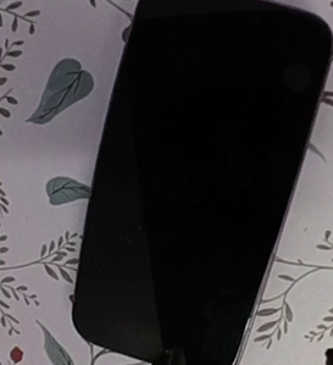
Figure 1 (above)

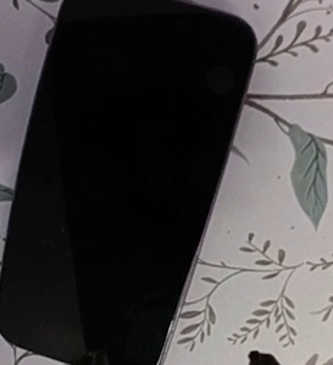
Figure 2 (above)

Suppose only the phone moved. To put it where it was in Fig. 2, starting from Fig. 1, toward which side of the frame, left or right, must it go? left
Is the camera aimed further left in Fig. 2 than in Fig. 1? no
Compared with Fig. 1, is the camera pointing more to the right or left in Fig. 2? right
